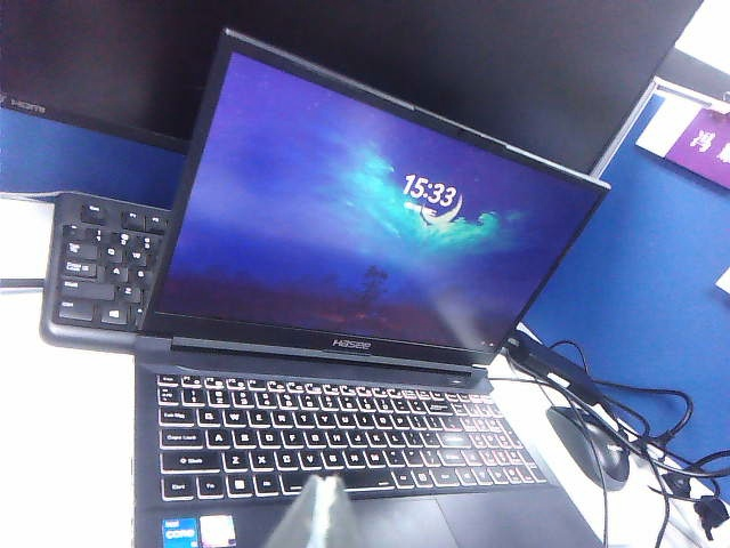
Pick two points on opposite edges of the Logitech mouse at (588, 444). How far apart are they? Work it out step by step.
Physical span ≈ 4.8 cm
Opposite edges: (574, 459), (604, 429)
Span in the image = sqrt((604 - 574)^2 + (459 - 429)^2) = 42 px
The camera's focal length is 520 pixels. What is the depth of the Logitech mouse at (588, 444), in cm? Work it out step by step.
Distance from the camera = focal length * physical span / span in the image = 520 * 4.8 / 42 = 59.4 cm
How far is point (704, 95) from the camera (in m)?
0.731
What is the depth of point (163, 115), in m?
0.429
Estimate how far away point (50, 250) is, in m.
0.420
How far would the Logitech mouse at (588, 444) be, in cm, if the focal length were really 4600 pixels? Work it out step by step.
Distance from the camera = focal length * physical span / span in the image = 4600 * 4.8 / 42 = 525.7 cm
